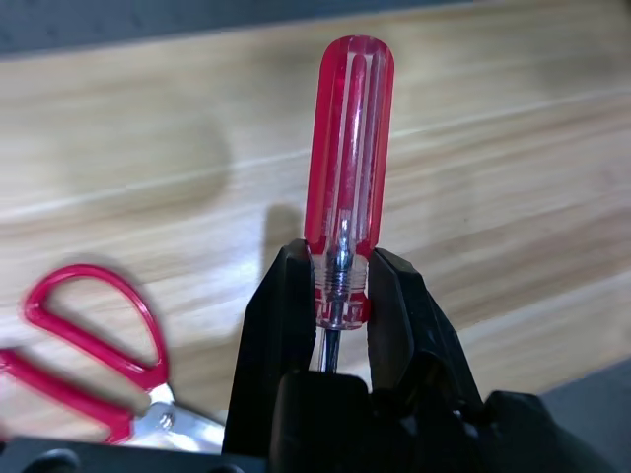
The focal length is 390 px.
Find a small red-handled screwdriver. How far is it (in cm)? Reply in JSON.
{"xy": [345, 197], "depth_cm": 10.9}
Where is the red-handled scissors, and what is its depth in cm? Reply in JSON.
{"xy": [184, 429], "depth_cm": 20.4}
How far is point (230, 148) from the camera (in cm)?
24.7
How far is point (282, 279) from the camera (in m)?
0.10
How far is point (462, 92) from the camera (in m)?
0.28
